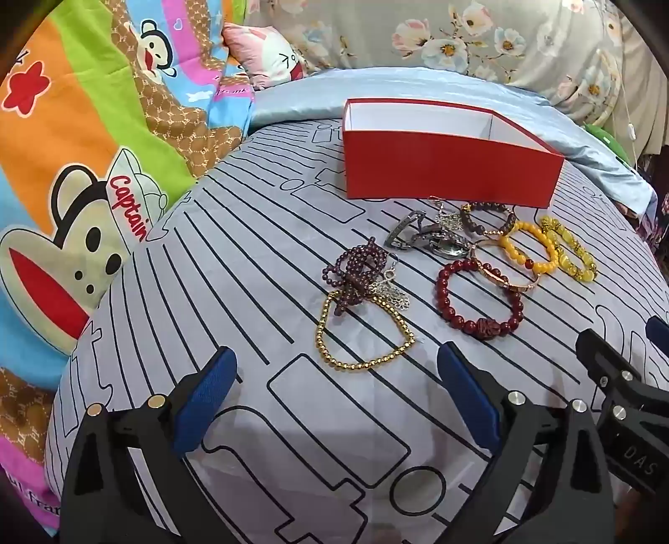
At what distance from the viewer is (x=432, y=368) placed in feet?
0.397

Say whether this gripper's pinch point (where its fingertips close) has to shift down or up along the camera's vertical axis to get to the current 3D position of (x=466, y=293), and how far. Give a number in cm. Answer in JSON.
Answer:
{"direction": "up", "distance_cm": 2.1}

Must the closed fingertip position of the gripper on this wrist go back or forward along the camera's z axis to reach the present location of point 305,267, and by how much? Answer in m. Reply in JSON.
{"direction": "forward", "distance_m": 0.049}

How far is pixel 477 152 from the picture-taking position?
0.179m

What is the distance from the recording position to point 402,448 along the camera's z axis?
0.094 m

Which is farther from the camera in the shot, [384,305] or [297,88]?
[297,88]

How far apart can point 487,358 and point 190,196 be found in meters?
0.337

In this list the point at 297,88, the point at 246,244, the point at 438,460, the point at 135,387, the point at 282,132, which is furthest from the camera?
the point at 297,88

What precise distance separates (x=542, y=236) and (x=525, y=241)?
22 millimetres

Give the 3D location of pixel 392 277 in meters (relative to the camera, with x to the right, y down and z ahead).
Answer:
(0.038, 0.004, 0.165)

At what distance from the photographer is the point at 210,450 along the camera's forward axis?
0.096 m

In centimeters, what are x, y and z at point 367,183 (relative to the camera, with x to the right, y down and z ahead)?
(2.9, -7.9, 21.8)

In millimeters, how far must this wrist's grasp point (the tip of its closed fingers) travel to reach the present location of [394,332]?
34

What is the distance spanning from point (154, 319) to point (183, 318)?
0.095ft

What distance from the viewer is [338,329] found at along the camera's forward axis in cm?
14.4

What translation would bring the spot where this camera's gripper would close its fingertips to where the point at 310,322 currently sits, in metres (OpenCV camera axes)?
(-0.014, -0.005, 0.018)

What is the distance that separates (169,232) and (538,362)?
332mm

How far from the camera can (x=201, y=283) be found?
175 mm

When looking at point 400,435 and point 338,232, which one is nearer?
point 400,435

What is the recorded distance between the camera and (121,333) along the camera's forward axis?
0.479ft

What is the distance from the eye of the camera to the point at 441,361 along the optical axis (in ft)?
0.360

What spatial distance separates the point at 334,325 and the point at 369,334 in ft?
0.068

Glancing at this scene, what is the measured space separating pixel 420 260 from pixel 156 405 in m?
0.173

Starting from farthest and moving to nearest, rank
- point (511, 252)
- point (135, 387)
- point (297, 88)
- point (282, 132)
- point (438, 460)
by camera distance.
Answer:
point (297, 88)
point (282, 132)
point (511, 252)
point (135, 387)
point (438, 460)

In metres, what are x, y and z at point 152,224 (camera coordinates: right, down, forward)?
(-0.225, -0.058, 0.257)

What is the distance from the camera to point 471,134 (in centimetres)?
31.5

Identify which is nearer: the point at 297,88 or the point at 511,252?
the point at 511,252
